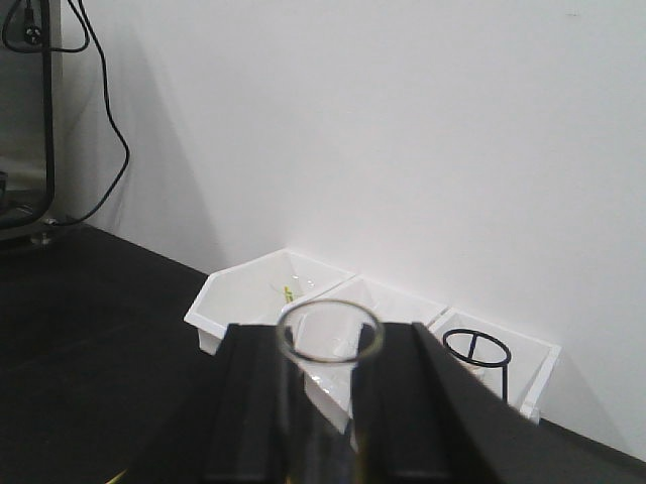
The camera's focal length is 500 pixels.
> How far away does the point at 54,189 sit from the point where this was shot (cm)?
~106.1 centimeters.
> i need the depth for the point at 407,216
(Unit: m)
~0.765 meters.
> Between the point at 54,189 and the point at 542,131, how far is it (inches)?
~37.3 inches.
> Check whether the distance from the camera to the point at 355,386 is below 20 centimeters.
Yes.
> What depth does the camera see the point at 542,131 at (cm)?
~64.6 centimeters.
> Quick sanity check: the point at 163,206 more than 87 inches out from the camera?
No.
